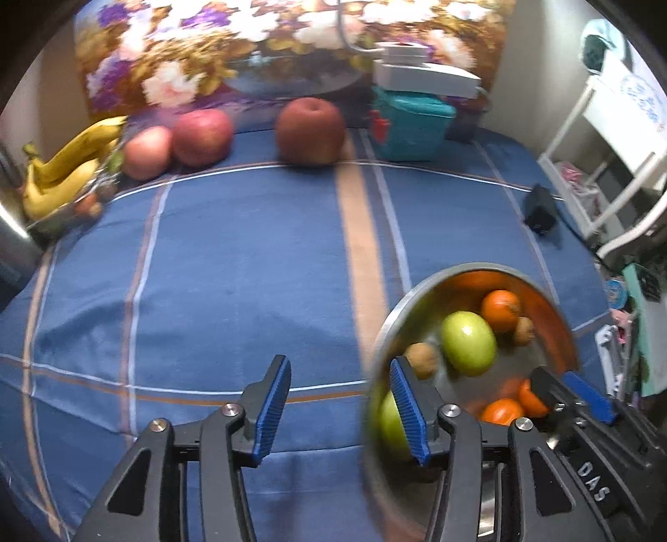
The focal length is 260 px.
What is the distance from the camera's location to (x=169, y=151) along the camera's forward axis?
0.223 m

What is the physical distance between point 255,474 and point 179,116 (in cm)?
40.0

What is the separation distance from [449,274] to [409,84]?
202 mm

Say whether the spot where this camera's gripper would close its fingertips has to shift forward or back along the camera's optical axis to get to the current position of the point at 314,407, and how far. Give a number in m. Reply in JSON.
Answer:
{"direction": "forward", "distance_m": 0.034}

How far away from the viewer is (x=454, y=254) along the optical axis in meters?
0.224

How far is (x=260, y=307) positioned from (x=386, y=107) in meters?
0.241

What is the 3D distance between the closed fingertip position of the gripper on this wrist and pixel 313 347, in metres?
0.052

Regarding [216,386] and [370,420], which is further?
[216,386]

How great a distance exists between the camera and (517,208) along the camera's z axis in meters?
0.274

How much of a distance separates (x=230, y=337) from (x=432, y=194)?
24.4cm

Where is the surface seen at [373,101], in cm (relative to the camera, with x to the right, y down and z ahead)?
(4.4, -22.9, 24.1)

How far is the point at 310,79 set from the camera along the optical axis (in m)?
0.230

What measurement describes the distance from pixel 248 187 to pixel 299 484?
0.873ft

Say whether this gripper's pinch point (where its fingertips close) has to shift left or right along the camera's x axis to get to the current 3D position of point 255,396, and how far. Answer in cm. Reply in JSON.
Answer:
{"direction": "left", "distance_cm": 3.0}

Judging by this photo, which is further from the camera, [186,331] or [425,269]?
[425,269]

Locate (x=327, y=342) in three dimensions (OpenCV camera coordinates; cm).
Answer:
(-0.7, 3.6, 18.2)

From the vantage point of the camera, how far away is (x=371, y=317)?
0.192m

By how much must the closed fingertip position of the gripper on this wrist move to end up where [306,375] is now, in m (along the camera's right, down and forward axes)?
(-0.022, 0.023, 0.042)

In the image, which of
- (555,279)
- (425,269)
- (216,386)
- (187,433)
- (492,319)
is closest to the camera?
(187,433)

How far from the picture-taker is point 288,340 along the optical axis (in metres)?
0.180

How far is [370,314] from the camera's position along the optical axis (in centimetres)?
19.3

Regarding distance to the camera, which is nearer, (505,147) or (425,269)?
(425,269)

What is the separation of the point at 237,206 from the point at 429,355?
211 mm

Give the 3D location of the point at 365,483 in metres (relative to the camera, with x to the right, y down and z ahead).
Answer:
(0.020, 0.136, 0.146)

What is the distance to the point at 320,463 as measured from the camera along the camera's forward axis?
149 mm

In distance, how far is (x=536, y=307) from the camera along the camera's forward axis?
0.192 m

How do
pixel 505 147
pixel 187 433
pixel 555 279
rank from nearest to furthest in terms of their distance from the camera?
pixel 187 433, pixel 555 279, pixel 505 147
